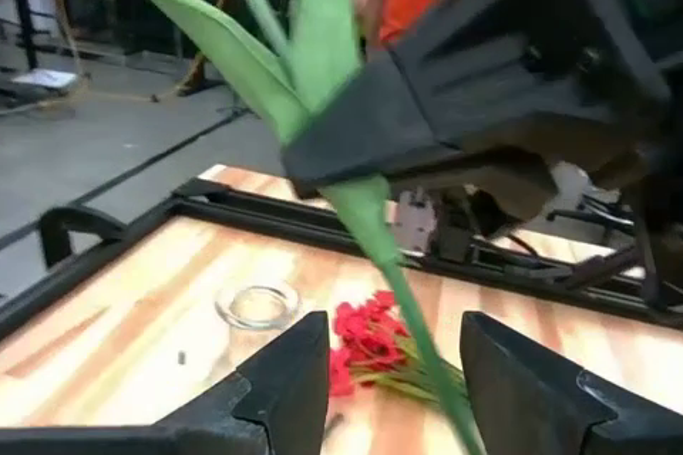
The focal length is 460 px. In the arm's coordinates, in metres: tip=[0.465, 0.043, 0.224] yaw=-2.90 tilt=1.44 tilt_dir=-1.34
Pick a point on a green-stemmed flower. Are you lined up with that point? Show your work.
Green-stemmed flower: at (383, 238)
Where the gripper would land if lowered vertically: below the picture
Gap right in the picture ≈ -0.005 m
Gap up in the picture ≈ 0.016 m
Picture right, in the arm's axes = (cos(yaw), sin(yaw)) = (cos(-2.90), sin(-2.90)) = (-0.971, -0.239)
Picture up, in the arm's axes = (-sin(yaw), cos(yaw)) = (0.239, -0.971)
Move = gap right × picture right + gap up × picture up = -0.005 × (-0.971, -0.239) + 0.016 × (0.239, -0.971) = (0.009, -0.014) m
New position = tip + move = (0.465, 0.043) + (0.009, -0.014) = (0.474, 0.029) m
Distance to move = √(0.009² + (-0.014)²) = 0.017 m
Lined up (within 0.02 m)? 0.017 < 0.02, so yes
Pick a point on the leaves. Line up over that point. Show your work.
Leaves: at (349, 186)
Where the gripper would land if lowered vertically: below the picture
Gap right in the picture ≈ -0.016 m
Gap up in the picture ≈ 0.020 m
Picture right, in the arm's axes = (cos(yaw), sin(yaw)) = (cos(-2.90), sin(-2.90)) = (-0.971, -0.239)
Picture up, in the arm's axes = (-sin(yaw), cos(yaw)) = (0.239, -0.971)
Move = gap right × picture right + gap up × picture up = -0.016 × (-0.971, -0.239) + 0.020 × (0.239, -0.971) = (0.020, -0.016) m
New position = tip + move = (0.465, 0.043) + (0.020, -0.016) = (0.485, 0.027) m
Distance to move = √(0.020² + (-0.016)²) = 0.026 m
Lined up before moving (within 0.02 m)? 0.026 ≥ 0.02, so no
